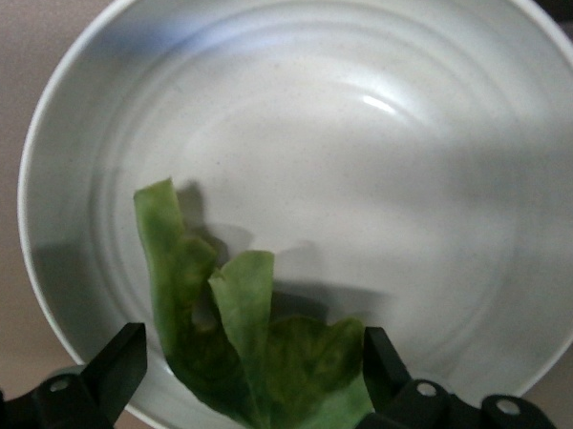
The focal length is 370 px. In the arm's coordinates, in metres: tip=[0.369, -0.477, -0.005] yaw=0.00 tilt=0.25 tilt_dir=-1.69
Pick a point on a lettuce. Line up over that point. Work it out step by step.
Lettuce: at (242, 338)
Spot straight below the gripper: (255, 343)
Offset right in the picture: about 0.000 m
Offset up in the picture: about 0.033 m
Picture right, in the arm's axes = (cos(yaw), sin(yaw)) = (cos(0.00), sin(0.00)) = (1.000, 0.000)
Picture up, in the arm's axes = (-sin(yaw), cos(yaw)) = (0.000, 1.000)
Move = offset right * picture right + offset up * picture up = 0.000 * (1.000, 0.000) + 0.033 * (0.000, 1.000) = (0.000, 0.033) m
New position = tip + move = (0.369, -0.477) + (0.000, 0.033) = (0.369, -0.444) m
Distance to move = sqrt(0.000^2 + 0.033^2) = 0.033 m
Lined up to begin with (within 0.02 m)? 0.033 >= 0.02, so no
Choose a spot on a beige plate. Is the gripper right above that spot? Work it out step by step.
Beige plate: at (371, 162)
Spot straight below the gripper: (255, 343)
Offset right in the picture: about 0.044 m
Offset up in the picture: about 0.084 m
Picture right, in the arm's axes = (cos(yaw), sin(yaw)) = (cos(0.00), sin(0.00)) = (1.000, 0.000)
Picture up, in the arm's axes = (-sin(yaw), cos(yaw)) = (0.000, 1.000)
Move = offset right * picture right + offset up * picture up = 0.044 * (1.000, 0.000) + 0.084 * (0.000, 1.000) = (0.044, 0.084) m
New position = tip + move = (0.369, -0.477) + (0.044, 0.084) = (0.413, -0.393) m
Distance to move = sqrt(0.044^2 + 0.084^2) = 0.095 m
Lined up (within 0.02 m)? 0.095 >= 0.02, so no
